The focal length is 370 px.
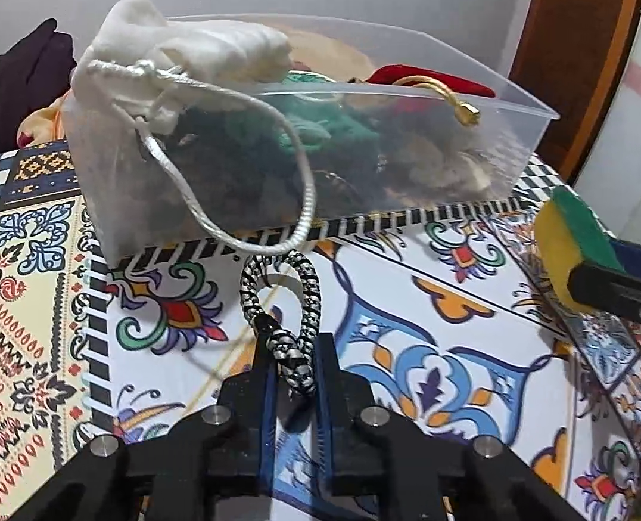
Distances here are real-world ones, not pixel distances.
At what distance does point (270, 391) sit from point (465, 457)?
5.3 centimetres

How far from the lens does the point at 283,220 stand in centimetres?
17.1

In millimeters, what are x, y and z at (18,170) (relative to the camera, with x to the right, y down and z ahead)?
(-201, -60, 177)

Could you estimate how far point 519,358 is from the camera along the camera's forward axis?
0.473 ft

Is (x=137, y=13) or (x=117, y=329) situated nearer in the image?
(x=137, y=13)

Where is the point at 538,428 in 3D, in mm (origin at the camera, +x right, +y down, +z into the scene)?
(91, 70, 121)

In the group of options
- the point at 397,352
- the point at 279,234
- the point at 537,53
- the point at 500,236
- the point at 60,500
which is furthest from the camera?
the point at 537,53

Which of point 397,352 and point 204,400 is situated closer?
point 204,400

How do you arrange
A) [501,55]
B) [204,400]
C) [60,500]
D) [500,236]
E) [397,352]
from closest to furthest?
[60,500] → [204,400] → [397,352] → [500,236] → [501,55]

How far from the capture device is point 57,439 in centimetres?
9.0

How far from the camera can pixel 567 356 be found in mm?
148

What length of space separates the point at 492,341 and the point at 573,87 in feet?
7.011

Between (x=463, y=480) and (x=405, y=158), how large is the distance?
0.462ft

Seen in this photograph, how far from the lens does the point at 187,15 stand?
3.798 ft

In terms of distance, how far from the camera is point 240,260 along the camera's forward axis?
0.159 metres

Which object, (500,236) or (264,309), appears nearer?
(264,309)

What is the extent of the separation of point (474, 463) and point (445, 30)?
214.7 centimetres

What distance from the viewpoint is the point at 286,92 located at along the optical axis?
0.118m

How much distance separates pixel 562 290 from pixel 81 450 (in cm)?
18.6

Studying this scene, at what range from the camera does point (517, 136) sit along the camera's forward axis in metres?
0.183

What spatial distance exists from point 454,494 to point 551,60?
7.682 feet

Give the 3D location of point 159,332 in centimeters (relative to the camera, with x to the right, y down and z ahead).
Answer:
(-6.0, 2.8, 12.7)

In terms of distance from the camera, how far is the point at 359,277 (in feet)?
0.535
